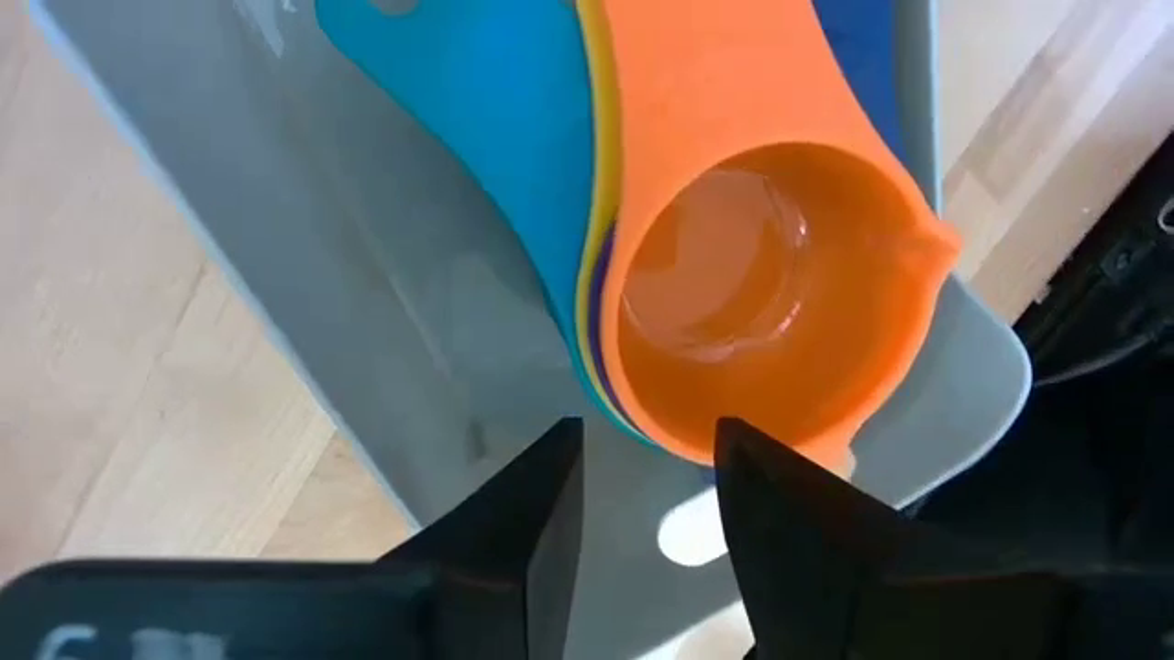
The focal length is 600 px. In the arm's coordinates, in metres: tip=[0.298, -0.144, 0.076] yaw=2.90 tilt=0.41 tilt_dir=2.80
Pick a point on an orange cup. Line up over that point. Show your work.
Orange cup: pixel (762, 292)
Going straight down, the gripper lands at: (620, 411)
Gap right in the picture ~ 0.047 m
Gap up in the picture ~ 0.014 m
Picture right, in the arm's axes = (cos(yaw), sin(yaw)) = (cos(2.90), sin(2.90)) = (-0.971, 0.239)
Picture up, in the arm's axes = (-sin(yaw), cos(yaw)) = (-0.239, -0.971)
Move = gap right * picture right + gap up * picture up = 0.047 * (-0.971, 0.239) + 0.014 * (-0.239, -0.971) = (-0.049, -0.002) m
Target = tip + move = (0.298, -0.144) + (-0.049, -0.002) = (0.249, -0.146) m
Length of the move = sqrt((-0.049)**2 + (-0.002)**2) = 0.049 m
Lined up before moving (within 0.02 m)? 0.049 >= 0.02, so no
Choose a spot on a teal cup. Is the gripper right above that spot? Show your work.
Teal cup: pixel (459, 110)
Going straight down, the gripper lands at: (620, 411)
Gap right in the picture ~ -0.024 m
Gap up in the picture ~ 0.057 m
Picture right, in the arm's axes = (cos(yaw), sin(yaw)) = (cos(2.90), sin(2.90)) = (-0.971, 0.239)
Picture up, in the arm's axes = (-sin(yaw), cos(yaw)) = (-0.239, -0.971)
Move = gap right * picture right + gap up * picture up = -0.024 * (-0.971, 0.239) + 0.057 * (-0.239, -0.971) = (0.010, -0.061) m
Target = tip + move = (0.298, -0.144) + (0.010, -0.061) = (0.308, -0.205) m
Length of the move = sqrt(0.010**2 + (-0.061)**2) = 0.062 m
Lined up (within 0.02 m)? 0.062 >= 0.02, so no
